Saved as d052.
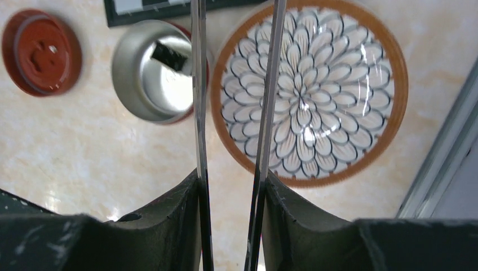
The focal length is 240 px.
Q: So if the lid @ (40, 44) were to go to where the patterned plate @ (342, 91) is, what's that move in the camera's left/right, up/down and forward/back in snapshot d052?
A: right 0.40 m, then down 0.08 m, then back 0.07 m
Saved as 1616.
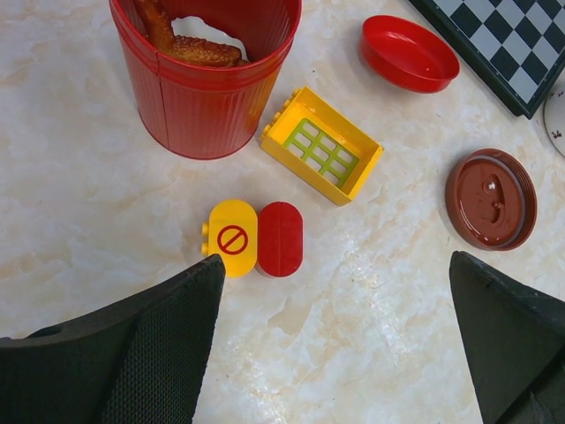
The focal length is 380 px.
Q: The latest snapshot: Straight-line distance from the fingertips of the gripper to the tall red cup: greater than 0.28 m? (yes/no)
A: no
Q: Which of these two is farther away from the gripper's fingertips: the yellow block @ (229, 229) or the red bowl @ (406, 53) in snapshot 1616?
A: the red bowl
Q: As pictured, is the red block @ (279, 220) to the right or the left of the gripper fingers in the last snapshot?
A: left
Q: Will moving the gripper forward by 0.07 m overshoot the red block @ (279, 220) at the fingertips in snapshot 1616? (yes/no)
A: no
